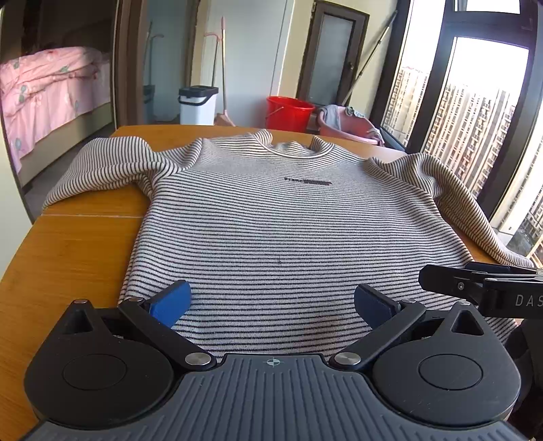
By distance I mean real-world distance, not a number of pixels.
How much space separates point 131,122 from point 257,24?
116.8cm

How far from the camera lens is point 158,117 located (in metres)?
1.660

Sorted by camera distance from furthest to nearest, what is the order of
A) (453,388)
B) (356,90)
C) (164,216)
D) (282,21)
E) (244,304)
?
(356,90) > (282,21) > (164,216) > (244,304) > (453,388)

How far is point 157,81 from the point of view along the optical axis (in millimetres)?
1484

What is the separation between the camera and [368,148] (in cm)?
45.3

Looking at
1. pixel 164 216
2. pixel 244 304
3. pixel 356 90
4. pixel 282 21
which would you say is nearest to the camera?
pixel 244 304

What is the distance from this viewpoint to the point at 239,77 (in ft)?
5.461

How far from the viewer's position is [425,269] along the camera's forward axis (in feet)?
0.511

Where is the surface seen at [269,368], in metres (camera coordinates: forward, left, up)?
(0.058, 0.001, -0.037)

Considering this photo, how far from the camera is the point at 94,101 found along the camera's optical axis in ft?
4.143

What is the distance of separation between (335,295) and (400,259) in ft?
0.289

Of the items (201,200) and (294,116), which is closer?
(201,200)

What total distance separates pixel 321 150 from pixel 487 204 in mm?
866

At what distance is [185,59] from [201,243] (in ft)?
6.163

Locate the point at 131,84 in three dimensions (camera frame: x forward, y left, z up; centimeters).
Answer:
(91.5, 65.4, 64.6)

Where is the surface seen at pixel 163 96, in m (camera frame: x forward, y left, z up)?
(1.587, 0.803, 0.941)

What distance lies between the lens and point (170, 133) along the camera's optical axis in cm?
37.0

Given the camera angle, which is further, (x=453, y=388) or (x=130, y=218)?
(x=130, y=218)

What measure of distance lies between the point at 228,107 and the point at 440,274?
1952mm

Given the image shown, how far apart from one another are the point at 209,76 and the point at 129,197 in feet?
5.963

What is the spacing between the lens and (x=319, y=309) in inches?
6.15

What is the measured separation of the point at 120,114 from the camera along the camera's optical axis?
95.8 cm
